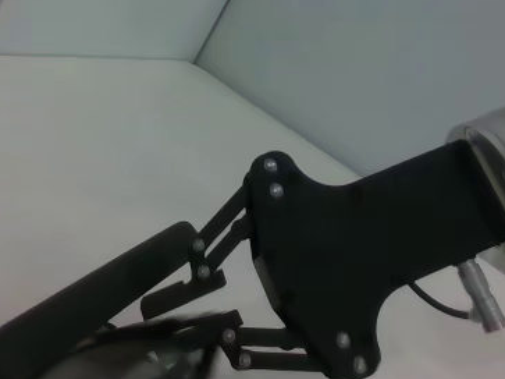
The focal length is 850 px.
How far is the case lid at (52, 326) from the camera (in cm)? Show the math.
Physical size ≈ 1.6 cm
Endpoints: (39, 304), (68, 350)
Size in the image = √((68 - 39)² + (350 - 304)²) = 54 px
Depth = focal length · physical size / size in the image = 850 · 1.6 / 54 = 25.2 cm
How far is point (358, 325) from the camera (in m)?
0.323
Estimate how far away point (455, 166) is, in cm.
34.1
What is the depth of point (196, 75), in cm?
97.2
